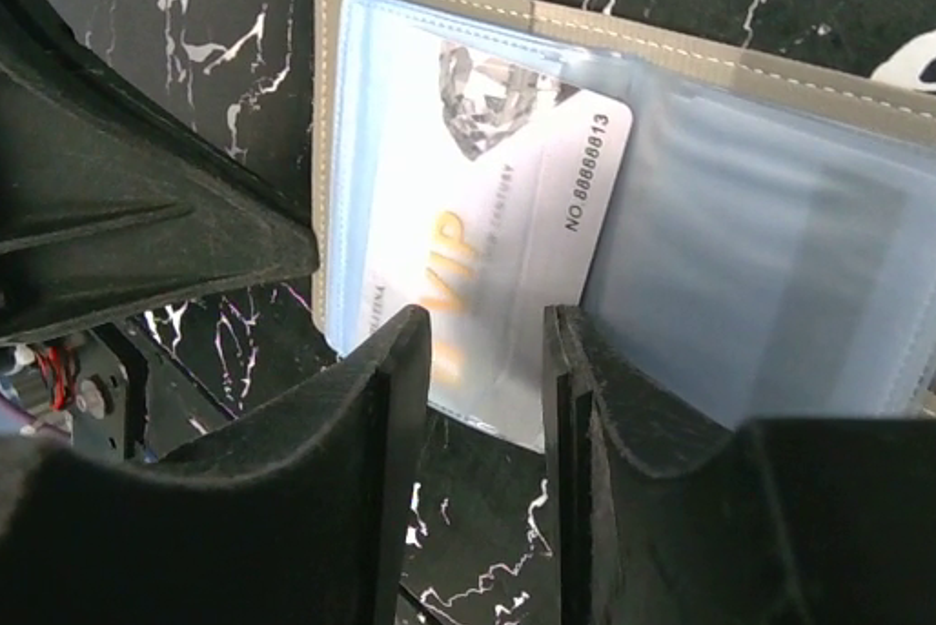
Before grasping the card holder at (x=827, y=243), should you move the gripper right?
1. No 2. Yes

2

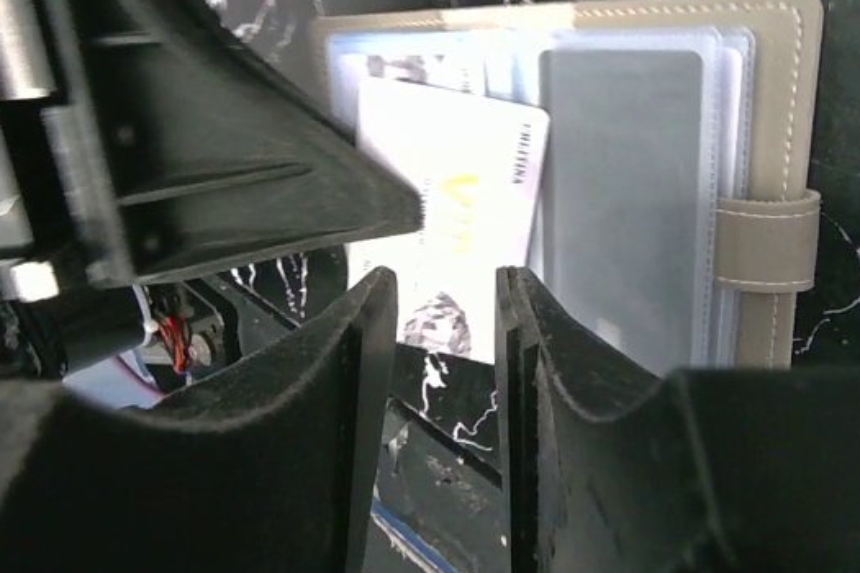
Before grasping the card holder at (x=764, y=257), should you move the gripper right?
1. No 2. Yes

2

